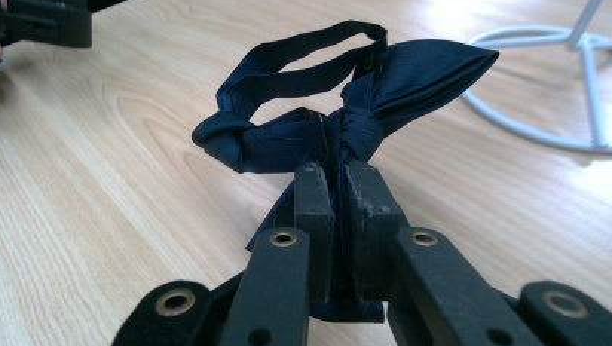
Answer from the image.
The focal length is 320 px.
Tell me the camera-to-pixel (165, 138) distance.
about 0.204 metres
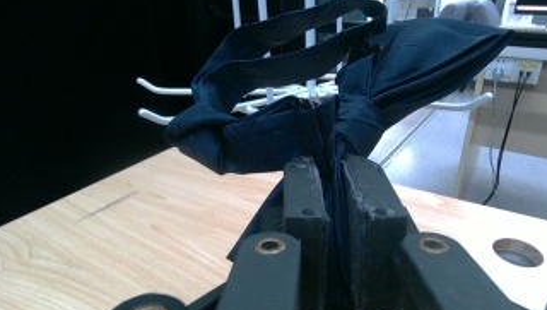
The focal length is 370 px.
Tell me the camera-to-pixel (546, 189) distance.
about 1.651 metres
